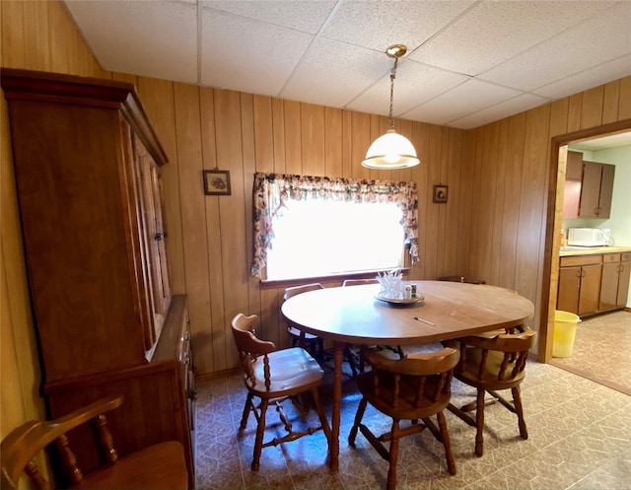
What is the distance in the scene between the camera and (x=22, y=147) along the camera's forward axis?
945mm

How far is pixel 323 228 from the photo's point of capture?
9.54ft

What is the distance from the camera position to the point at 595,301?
3.78 metres

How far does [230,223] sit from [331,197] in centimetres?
100

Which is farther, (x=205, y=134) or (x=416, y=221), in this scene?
(x=416, y=221)

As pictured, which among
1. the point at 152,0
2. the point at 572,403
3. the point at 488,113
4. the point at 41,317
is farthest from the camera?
the point at 488,113

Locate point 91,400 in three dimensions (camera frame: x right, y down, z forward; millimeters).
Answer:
(-864, 600, 1091)

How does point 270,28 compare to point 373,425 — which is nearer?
point 270,28

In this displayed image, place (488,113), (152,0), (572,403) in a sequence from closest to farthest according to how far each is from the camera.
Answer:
(152,0), (572,403), (488,113)

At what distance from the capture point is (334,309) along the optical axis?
73.7 inches

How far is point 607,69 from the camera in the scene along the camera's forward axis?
6.82 ft

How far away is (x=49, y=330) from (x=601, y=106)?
3834 millimetres

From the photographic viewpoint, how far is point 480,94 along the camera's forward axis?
2.51m

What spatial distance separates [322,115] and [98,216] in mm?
2228

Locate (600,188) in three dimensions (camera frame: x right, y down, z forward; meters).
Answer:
(4.14, -0.82, 4.11)

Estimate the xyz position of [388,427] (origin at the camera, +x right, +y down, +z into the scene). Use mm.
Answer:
(490, 1216, 1889)

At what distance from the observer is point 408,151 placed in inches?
72.2

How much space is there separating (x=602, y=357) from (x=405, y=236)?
7.23 ft

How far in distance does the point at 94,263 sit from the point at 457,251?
11.9 feet

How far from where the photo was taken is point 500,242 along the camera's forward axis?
3191 millimetres

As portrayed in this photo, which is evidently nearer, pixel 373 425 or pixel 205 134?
pixel 373 425

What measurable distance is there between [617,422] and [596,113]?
2.34 m

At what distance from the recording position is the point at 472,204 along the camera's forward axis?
3504mm
